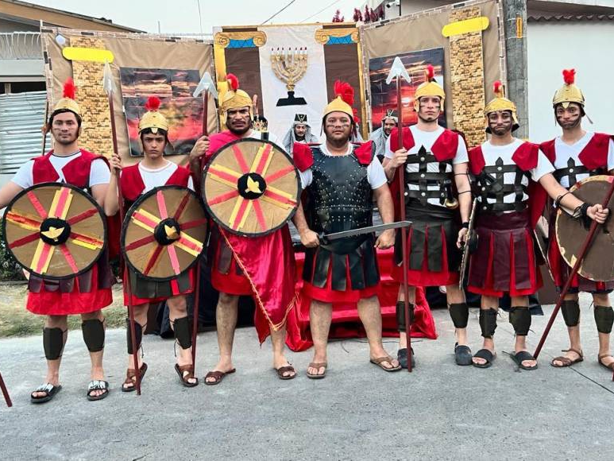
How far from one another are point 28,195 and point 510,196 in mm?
2661

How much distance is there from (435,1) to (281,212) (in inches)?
327

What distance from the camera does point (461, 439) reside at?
9.29ft

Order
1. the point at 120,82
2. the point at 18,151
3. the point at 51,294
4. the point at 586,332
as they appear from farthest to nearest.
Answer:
the point at 18,151 > the point at 120,82 > the point at 586,332 > the point at 51,294

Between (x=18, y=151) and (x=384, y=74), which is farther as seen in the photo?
(x=18, y=151)

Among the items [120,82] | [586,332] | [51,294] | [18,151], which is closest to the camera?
[51,294]

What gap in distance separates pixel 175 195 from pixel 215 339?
162 cm

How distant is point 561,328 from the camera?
185 inches

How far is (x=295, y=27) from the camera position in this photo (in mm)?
6863

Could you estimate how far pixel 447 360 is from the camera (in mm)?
4053

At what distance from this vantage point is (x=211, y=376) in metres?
3.77

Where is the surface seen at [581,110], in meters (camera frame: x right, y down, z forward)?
(1.58, -0.69, 3.73)

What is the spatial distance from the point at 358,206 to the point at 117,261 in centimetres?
143

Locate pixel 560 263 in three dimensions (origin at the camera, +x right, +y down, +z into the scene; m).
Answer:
(1.49, 0.19, 3.83)

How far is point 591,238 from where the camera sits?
3.51 m

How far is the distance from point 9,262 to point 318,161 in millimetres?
4905

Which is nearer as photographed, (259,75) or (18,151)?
(259,75)

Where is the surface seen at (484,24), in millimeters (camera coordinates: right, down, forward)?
(1668, -1932, 6103)

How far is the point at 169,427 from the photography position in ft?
10.2

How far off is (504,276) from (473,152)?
0.77m

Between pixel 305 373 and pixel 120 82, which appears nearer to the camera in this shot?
pixel 305 373

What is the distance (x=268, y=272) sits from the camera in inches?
146

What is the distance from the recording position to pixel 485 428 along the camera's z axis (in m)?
2.94
